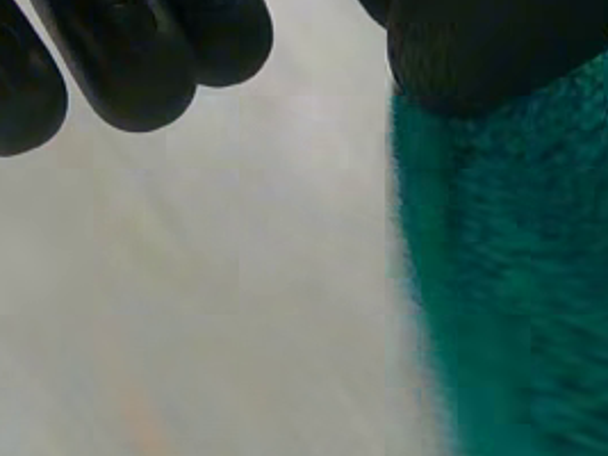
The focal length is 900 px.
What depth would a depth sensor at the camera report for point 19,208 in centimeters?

65.1

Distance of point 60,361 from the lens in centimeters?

60.2

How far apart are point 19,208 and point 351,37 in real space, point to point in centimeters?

27.6

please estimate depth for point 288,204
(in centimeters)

61.6

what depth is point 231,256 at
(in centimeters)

60.9

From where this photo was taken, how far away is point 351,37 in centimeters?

65.3

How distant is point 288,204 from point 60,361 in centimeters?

18.7

